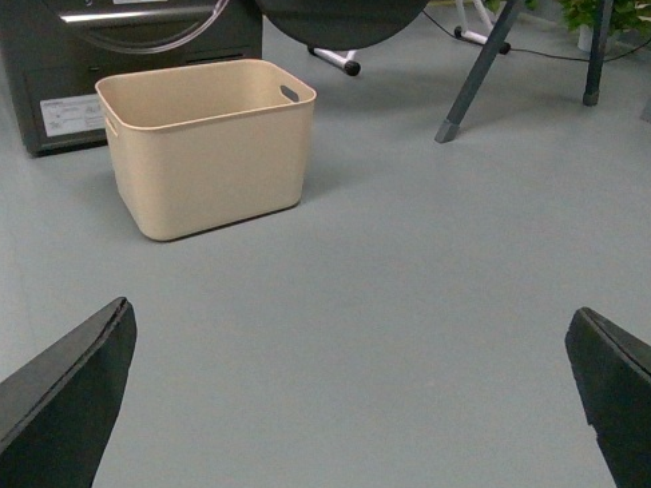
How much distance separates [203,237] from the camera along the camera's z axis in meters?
1.017

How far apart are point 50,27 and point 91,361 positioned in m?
1.218

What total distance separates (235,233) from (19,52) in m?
0.598

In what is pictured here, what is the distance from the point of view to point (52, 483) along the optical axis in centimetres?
7.4

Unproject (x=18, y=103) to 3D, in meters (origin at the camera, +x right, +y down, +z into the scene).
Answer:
(-0.669, -0.305, 1.110)

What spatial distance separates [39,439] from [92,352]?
0.049ft

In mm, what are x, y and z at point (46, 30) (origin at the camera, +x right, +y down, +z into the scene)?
(-584, -447, 1062)

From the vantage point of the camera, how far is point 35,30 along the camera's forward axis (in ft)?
3.448

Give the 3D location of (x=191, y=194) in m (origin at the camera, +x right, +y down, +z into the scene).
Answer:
(-0.249, -0.092, 0.979)

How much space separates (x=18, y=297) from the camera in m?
0.842

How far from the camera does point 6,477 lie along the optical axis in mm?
64

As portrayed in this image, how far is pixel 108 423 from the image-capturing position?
9.1 centimetres

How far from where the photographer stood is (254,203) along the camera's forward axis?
107.6 cm

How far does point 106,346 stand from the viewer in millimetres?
85

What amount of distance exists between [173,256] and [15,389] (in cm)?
92.2

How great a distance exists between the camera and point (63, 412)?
75 millimetres
